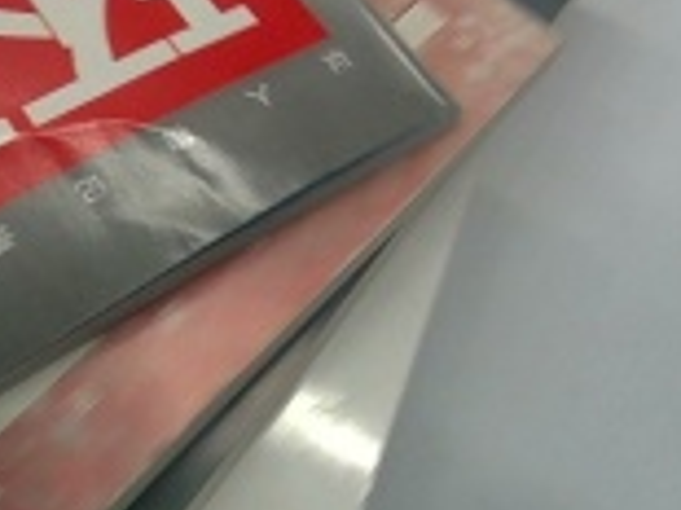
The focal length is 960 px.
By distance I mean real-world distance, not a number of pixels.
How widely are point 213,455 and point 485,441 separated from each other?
4.7 cm

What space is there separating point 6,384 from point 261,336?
0.088ft

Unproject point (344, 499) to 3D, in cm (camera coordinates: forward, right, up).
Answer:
(11.3, 0.0, -2.8)

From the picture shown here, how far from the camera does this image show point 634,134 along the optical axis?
0.535ft

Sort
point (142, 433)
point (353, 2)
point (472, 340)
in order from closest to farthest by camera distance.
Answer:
point (142, 433), point (353, 2), point (472, 340)

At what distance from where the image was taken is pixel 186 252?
0.10 m

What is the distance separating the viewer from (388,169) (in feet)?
0.38

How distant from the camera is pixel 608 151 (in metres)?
0.16

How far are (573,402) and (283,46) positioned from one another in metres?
0.07

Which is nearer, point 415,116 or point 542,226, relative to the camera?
point 415,116

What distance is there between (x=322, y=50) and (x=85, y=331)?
0.04 meters

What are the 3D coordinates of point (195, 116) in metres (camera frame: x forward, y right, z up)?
(0.109, -0.017, 0.016)

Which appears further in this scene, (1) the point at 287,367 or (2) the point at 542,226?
(2) the point at 542,226

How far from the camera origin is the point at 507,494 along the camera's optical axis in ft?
0.44

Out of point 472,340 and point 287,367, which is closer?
point 287,367

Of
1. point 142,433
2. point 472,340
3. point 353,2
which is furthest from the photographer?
point 472,340

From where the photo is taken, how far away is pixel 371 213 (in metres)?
0.11

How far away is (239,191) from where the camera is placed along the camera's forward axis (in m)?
0.11

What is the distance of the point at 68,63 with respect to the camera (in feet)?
0.36

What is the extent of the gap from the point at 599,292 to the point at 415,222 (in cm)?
3.8

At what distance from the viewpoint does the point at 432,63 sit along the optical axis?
0.12 m

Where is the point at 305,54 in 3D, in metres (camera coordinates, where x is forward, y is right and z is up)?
(0.115, -0.004, 0.024)

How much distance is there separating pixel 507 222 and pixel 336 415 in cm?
5.1
